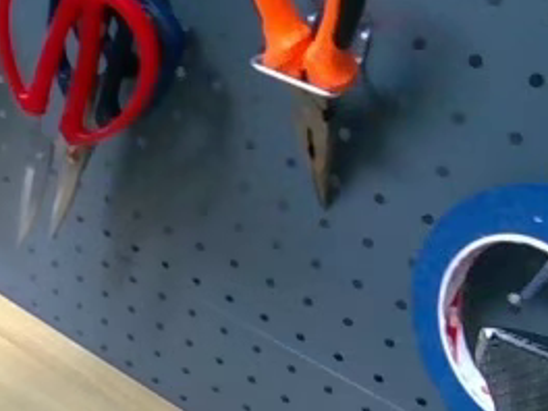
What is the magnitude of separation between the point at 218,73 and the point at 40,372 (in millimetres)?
269

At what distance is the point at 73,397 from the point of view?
53.5 centimetres

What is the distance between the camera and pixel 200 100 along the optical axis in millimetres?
413

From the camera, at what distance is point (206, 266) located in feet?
1.552

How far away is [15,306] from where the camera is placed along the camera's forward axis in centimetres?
60.9

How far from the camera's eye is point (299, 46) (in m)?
0.332

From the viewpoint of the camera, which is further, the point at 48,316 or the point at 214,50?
the point at 48,316

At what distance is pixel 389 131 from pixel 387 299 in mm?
88

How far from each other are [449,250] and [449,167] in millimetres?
33

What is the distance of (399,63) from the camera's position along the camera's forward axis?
0.345 metres

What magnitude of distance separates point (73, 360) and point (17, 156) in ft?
0.488

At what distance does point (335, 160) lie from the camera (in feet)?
1.239

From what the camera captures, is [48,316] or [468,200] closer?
[468,200]

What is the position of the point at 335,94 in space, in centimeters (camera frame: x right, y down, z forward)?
(2.3, -4.3, 33.9)

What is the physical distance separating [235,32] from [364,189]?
0.092 metres

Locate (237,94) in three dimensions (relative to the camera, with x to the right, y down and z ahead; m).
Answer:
(-0.018, -0.052, 0.397)

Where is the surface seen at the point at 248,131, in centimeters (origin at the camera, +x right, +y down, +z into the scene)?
(-1.3, -3.5, 40.3)

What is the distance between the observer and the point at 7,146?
54.5 cm

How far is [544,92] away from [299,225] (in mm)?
133

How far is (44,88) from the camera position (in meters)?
0.398

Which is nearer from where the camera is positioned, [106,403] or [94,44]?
[94,44]
